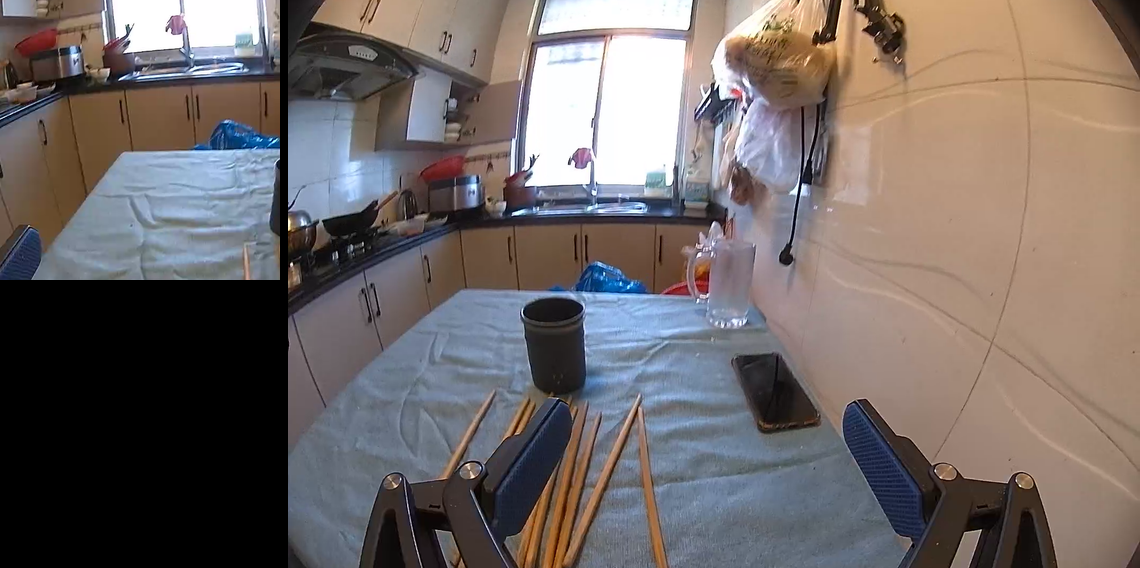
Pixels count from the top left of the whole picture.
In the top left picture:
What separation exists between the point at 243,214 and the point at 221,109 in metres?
1.203

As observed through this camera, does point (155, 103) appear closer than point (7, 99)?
No

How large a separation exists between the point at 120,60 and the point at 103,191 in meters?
1.519

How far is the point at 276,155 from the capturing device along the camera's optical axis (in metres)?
0.677

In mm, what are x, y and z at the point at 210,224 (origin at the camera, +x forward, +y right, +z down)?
(461, 110, 135)

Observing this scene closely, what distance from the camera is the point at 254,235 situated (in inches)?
16.25

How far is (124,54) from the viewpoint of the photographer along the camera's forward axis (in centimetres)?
198.6

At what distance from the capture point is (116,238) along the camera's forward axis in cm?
45.2

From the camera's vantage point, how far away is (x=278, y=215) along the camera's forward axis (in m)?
0.394

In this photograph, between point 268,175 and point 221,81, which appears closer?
point 268,175

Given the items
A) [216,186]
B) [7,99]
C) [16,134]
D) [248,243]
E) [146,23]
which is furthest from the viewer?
[146,23]

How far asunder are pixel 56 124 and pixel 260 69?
120.2 cm

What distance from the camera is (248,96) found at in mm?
1551

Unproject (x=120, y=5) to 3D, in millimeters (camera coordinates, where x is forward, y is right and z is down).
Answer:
(2174, -171, -1034)

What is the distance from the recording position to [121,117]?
1753 millimetres

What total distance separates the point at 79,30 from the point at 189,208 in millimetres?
2006

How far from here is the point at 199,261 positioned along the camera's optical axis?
380 millimetres

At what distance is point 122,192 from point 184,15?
1.829 m

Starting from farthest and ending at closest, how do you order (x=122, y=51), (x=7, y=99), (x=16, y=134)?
(x=122, y=51), (x=7, y=99), (x=16, y=134)

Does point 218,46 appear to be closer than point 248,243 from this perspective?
No

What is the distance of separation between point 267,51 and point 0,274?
2.106m

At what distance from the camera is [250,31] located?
1.959 m

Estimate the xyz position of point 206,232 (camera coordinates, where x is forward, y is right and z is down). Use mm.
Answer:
(441, 100, 143)
